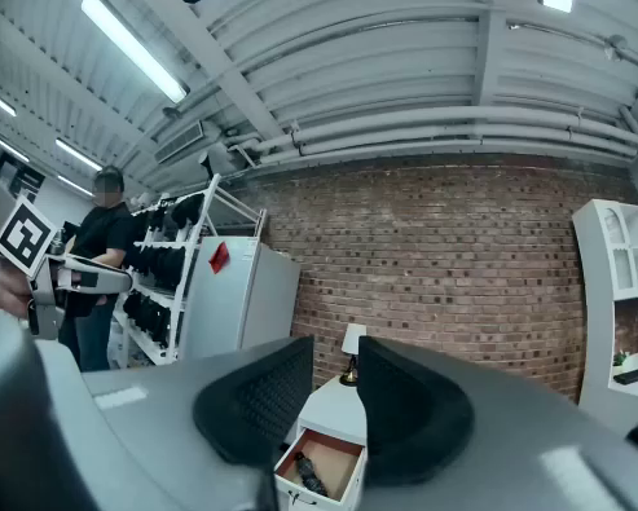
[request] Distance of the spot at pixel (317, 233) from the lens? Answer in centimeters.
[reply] 160.2 cm.
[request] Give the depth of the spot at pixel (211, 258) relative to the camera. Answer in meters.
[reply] 1.100 m.
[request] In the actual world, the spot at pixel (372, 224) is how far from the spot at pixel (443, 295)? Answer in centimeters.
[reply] 70.6 cm.
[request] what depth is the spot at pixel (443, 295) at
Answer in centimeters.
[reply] 109.0 cm.
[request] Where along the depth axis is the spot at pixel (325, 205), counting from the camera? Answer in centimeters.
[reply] 164.6 cm.
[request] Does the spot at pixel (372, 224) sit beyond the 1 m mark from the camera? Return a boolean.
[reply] True
